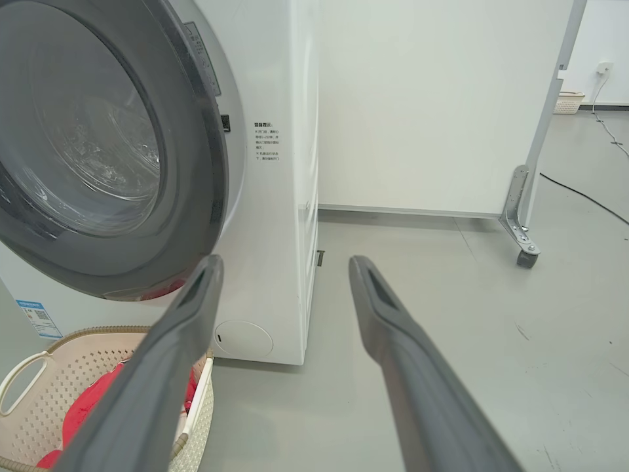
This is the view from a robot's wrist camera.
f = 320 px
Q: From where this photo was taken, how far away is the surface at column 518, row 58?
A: ~81.7 cm
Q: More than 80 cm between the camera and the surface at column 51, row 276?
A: Nope
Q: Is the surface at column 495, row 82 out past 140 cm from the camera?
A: Nope
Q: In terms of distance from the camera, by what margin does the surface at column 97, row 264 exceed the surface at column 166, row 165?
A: ~9.3 cm
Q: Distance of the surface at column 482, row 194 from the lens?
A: ~102.3 cm
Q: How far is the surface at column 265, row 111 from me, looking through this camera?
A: ~35.9 cm
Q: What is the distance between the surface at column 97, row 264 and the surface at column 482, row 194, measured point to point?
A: ~101.8 cm
